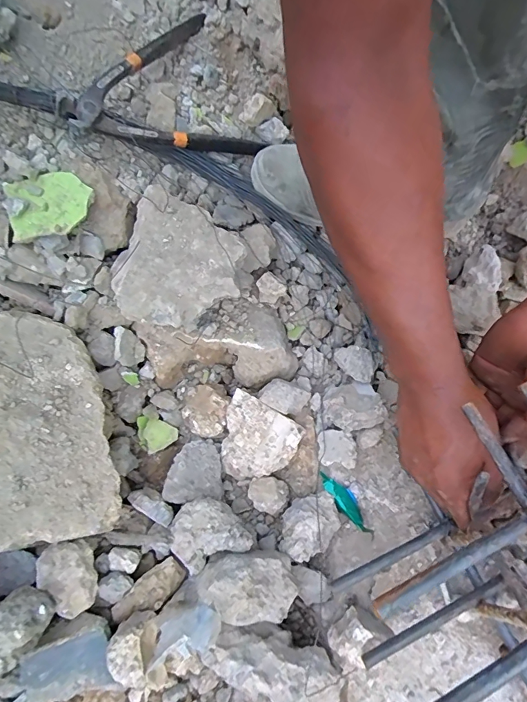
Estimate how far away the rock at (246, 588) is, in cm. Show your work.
Endpoints: (197, 588), (297, 588)
True span ≈ 8.1 cm
Span in the image = 297 - 197 = 100 px
Focal length ≈ 410 px
Distance = focal length * true span / span in the image = 410 * 8.1 / 100 = 33.2 cm
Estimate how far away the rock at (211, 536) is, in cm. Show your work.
Endpoints: (171, 552), (242, 521)
True span ≈ 6.8 cm
Span in the image = sqrt((242 - 171)^2 + (552 - 521)^2) = 77 px
Distance = focal length * true span / span in the image = 410 * 6.8 / 77 = 36.2 cm
